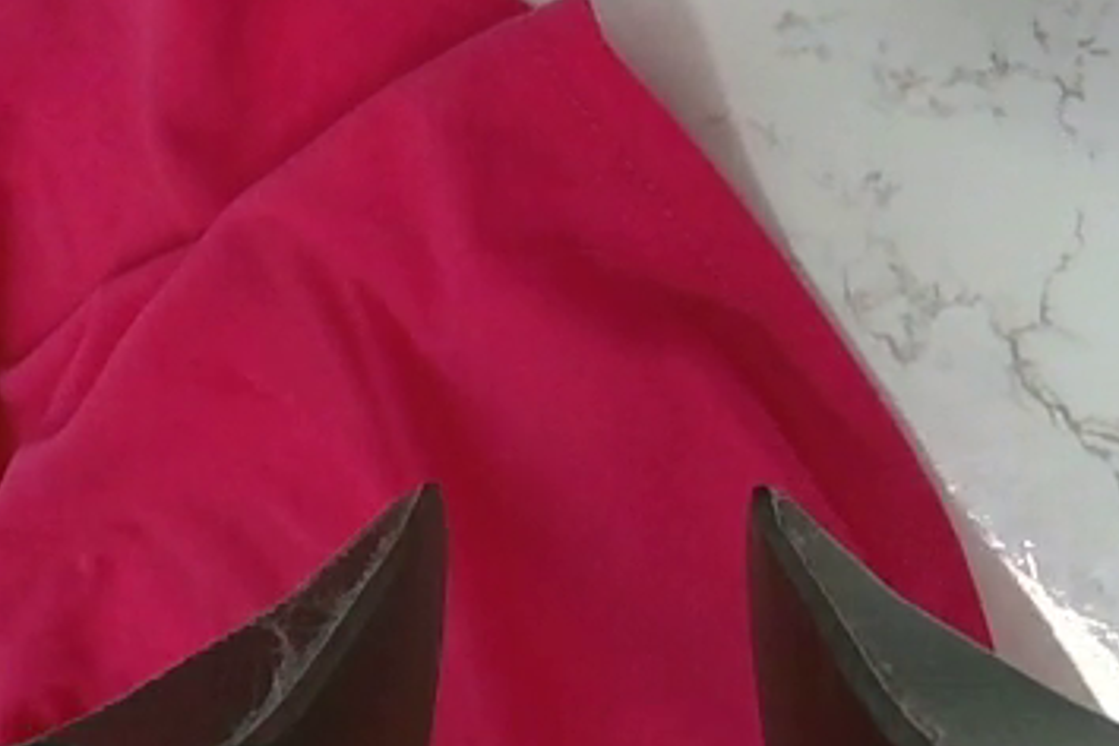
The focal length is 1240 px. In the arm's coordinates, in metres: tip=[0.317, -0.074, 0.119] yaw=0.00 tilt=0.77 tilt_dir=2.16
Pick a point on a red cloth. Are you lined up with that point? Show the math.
Red cloth: at (273, 226)
Spot straight below the gripper: (848, 346)
Offset right in the image ≈ -0.131 m
Offset up in the image ≈ 0.017 m
Image right, in the arm's axes = (cos(yaw), sin(yaw)) = (cos(0.00), sin(0.00)) = (1.000, 0.000)
Image up, in the arm's axes = (-sin(yaw), cos(yaw)) = (0.000, 1.000)
Move = offset right × image right + offset up × image up = -0.131 × (1.000, 0.000) + 0.017 × (0.000, 1.000) = (-0.131, 0.017) m
New position = tip + move = (0.317, -0.074) + (-0.131, 0.017) = (0.186, -0.057) m
Length of the move = √((-0.131)² + 0.017²) = 0.132 m
Lined up (within 0.02 m)? 0.132 ≥ 0.02, so no
